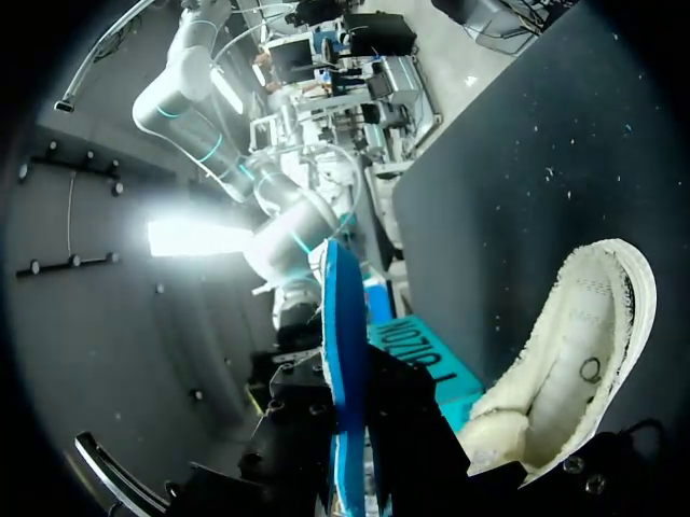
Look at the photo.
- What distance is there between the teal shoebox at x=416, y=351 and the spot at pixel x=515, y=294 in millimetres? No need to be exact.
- Roughly 296 millimeters in a straight line.
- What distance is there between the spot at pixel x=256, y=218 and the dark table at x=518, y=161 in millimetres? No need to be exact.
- Roughly 5756 millimeters in a straight line.
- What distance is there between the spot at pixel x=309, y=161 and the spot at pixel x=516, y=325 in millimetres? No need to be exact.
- Roughly 2125 millimeters in a straight line.
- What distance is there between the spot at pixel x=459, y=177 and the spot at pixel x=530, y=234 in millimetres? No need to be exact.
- Roughly 139 millimeters in a straight line.
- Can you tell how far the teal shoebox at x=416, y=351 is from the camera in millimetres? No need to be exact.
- It's about 449 millimeters away.
